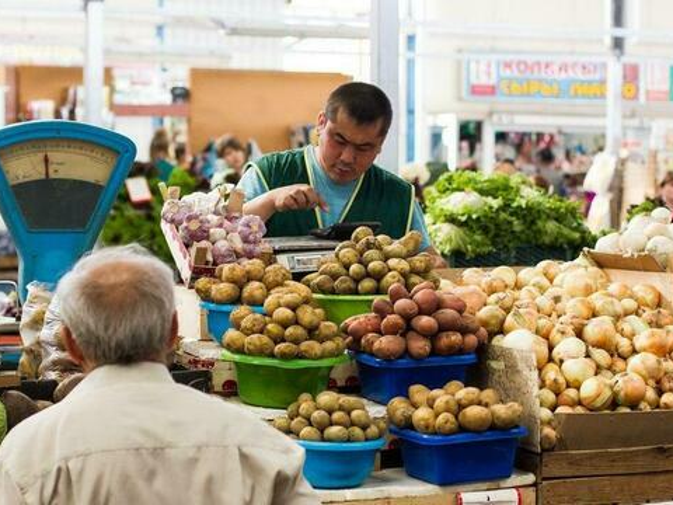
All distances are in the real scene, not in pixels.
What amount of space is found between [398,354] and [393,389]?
127 mm

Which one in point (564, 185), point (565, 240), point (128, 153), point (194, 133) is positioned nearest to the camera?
point (128, 153)

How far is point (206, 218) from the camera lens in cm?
380

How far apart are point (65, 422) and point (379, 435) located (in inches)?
56.0

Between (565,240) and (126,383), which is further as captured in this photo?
(565,240)

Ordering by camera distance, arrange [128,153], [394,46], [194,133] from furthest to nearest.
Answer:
[194,133], [394,46], [128,153]

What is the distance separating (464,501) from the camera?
325cm

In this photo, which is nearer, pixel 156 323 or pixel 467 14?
pixel 156 323

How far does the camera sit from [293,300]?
337 cm

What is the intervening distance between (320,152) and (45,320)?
1350 millimetres

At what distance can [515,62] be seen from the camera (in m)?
17.6

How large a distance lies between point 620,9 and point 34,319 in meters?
9.22

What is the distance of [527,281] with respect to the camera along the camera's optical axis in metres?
4.37

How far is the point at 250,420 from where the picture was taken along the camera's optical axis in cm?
207

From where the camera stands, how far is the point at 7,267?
8.57m

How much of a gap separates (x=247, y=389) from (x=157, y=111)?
842cm

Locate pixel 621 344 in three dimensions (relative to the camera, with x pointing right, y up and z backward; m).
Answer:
(0.87, -0.28, -3.85)

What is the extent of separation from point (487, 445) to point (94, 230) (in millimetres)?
1467

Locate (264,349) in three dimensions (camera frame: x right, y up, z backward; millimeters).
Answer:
(-190, -256, -3313)

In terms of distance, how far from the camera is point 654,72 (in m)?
18.2

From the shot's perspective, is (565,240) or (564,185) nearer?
(565,240)

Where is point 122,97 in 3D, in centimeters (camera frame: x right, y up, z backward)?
(-209, 151, -1230)

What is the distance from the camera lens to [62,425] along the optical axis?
194 cm
